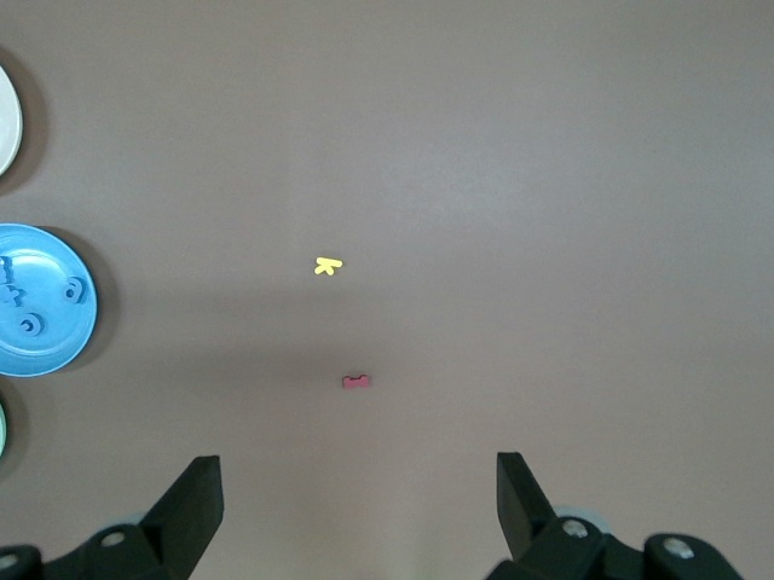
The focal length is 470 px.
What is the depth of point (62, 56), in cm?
57.5
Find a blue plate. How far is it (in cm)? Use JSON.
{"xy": [46, 286], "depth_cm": 60.6}
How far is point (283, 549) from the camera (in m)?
0.67
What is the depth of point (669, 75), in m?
0.59
